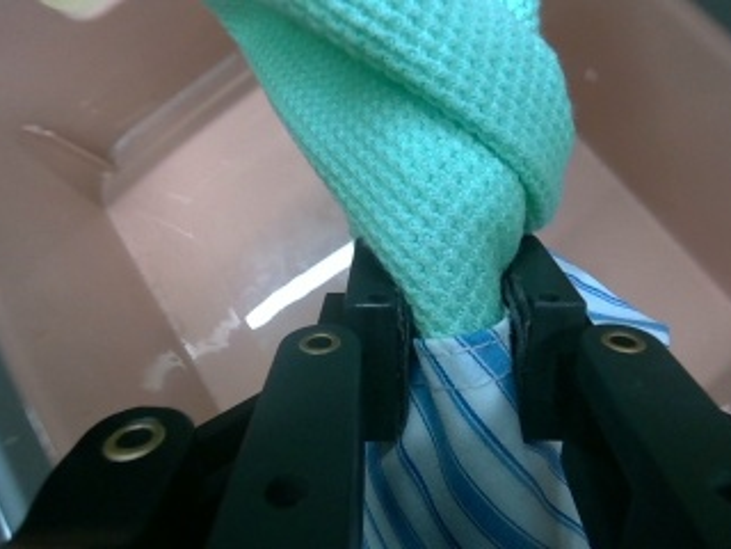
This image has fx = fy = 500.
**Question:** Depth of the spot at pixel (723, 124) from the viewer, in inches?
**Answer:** 4.9 in

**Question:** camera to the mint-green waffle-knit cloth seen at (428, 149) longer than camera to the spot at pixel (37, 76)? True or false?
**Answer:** false

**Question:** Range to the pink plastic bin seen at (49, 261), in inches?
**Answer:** 6.7 in

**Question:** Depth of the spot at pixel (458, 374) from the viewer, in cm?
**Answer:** 8.5 cm

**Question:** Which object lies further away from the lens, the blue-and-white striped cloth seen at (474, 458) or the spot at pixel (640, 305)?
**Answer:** the spot at pixel (640, 305)

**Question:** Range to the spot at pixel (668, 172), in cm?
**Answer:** 15.4 cm

